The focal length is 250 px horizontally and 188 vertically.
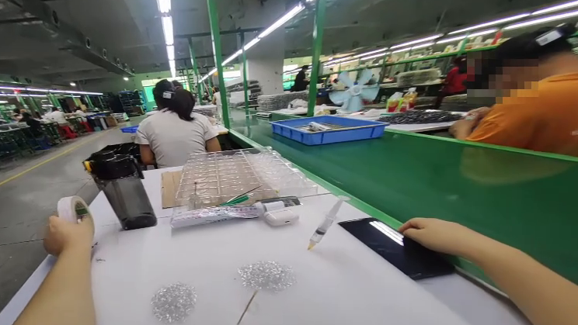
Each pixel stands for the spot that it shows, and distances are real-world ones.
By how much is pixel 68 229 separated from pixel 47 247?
4.9cm

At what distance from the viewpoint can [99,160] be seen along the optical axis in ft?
1.168

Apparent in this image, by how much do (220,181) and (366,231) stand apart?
0.383 meters

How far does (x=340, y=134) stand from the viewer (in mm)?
1233

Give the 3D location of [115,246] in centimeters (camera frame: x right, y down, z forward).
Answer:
(-28.9, 18.1, 33.0)

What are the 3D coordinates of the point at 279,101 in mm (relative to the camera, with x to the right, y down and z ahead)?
(-151, -859, 3072)

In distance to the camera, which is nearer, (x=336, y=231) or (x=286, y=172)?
(x=336, y=231)

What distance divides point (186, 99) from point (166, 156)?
40.3 centimetres

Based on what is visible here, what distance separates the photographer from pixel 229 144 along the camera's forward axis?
6.205 feet

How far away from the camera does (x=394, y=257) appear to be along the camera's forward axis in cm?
36.1

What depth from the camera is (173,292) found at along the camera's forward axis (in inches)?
9.19

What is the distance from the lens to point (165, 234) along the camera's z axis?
38.4cm

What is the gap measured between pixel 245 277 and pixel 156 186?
0.528 m

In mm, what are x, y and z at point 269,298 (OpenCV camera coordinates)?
(-17, 201, 245)

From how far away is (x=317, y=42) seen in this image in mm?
1846

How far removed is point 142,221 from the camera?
1.398 feet

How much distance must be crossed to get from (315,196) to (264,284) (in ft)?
1.158

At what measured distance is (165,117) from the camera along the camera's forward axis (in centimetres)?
130.2

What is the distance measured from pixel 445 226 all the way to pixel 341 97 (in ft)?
6.552

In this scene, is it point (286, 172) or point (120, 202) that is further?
point (286, 172)
